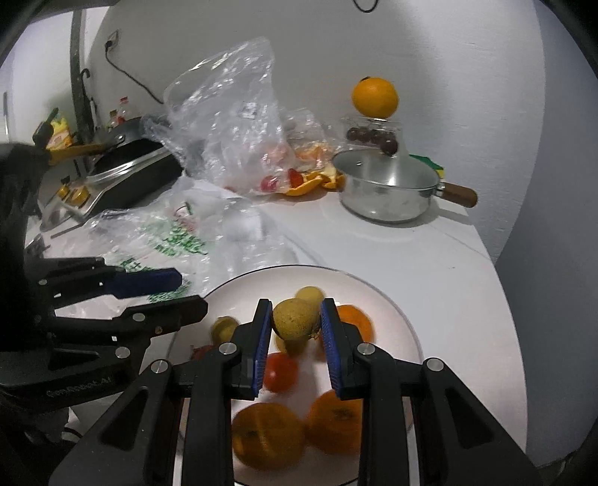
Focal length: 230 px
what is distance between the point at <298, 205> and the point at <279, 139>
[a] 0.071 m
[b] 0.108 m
b
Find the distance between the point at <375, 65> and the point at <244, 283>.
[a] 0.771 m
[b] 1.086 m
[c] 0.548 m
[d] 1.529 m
c
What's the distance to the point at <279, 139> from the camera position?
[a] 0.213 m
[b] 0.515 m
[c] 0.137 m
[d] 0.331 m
d
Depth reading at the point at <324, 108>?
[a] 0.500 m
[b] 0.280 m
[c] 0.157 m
a
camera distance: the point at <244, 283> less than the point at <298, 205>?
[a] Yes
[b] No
a
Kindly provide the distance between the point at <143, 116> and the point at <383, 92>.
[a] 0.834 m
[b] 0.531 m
b
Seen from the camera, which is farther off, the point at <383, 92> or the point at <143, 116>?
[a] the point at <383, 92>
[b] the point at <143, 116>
b
